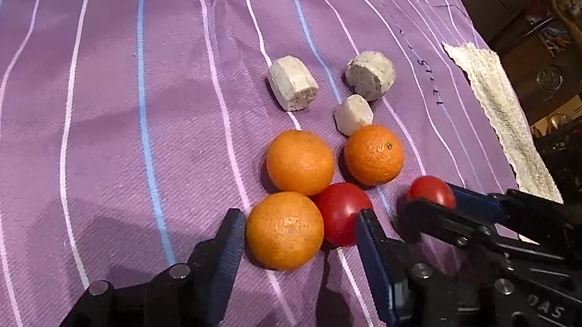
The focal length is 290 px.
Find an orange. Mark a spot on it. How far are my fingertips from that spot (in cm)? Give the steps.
Where the fingertips would meet: at (300, 215), depth ≈ 13.1 cm
Orange: at (285, 223), depth ≈ 11.1 cm
Ahead = object depth − fingertip depth = 11.1 − 13.1 = -2.0 cm
Right of the fingertips ≈ -0.6 cm
Down from the fingertips ≈ -0.2 cm
Total distance = √(ahead² + right² + down²) = √((-2.0)² + (-0.6)² + (-0.2)²) = 2.1 cm
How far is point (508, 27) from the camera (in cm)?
138.0
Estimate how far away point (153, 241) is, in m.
0.108
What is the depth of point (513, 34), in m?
1.354
